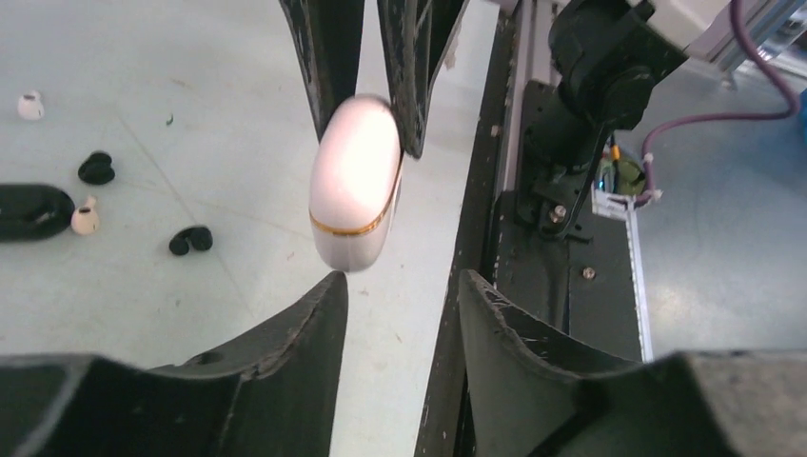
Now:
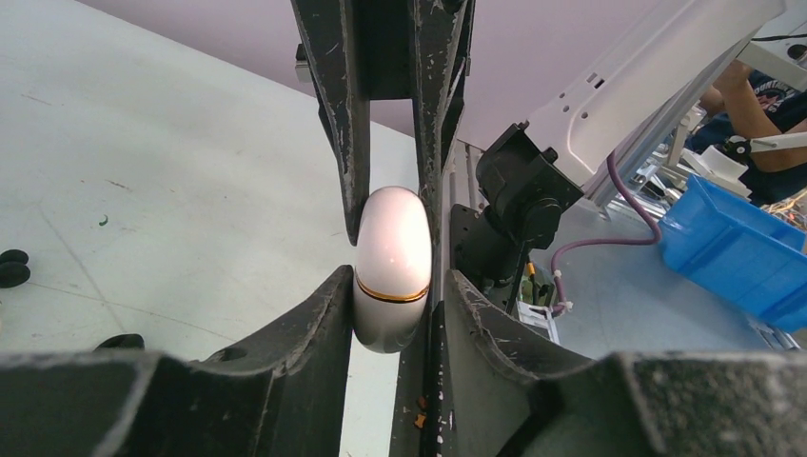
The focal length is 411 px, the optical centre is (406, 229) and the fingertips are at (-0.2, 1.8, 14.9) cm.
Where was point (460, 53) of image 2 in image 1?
out of view
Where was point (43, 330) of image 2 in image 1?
[132, 222]
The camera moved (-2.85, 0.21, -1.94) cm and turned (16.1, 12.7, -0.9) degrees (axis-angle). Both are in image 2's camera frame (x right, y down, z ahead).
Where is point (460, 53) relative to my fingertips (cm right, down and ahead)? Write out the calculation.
Match in image 1: out of view, so can't triangulate
Depth: about 16.3 cm
Right of the camera = (x - centre x) * depth / focal length = (460 - 406) * 16.3 / 411 = 2.1 cm
Down from the camera = (y - centre y) * depth / focal length = (53 - 229) * 16.3 / 411 = -7.0 cm
From the fingertips = (right, down, depth) - fingertips = (2.1, -7.0, 16.3) - (-0.2, 1.8, 14.9) = (2.3, -8.8, 1.4) cm
Between the fingers? no
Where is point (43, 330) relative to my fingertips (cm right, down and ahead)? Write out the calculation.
Match in image 1: (132, 222)
Lens distortion: small
Without the rotation = (132, 222) rotated by (-16.1, -12.7, 0.9) degrees = (-42, 345)
Parallax in x = -42 - 43 = -85 px
Pixels from centre = -42 - 406 = -448 px
Depth = (focal length * move right - pixels from centre * move ahead) / parallax = (411 * (-2.85) - (-448) * (-1.94)) / (-85) = (-1171.35 - 869.12) / (-85) = -2040.47 / (-85) = 24.0 cm
Right of the camera: about -21.5 cm
Down from the camera: about 6.0 cm
From the fingertips = (right, down, depth) - fingertips = (-21.5, 6.0, 24.0) - (-0.2, 1.8, 14.9) = (-21.3, 4.2, 9.1) cm
Between the fingers? no
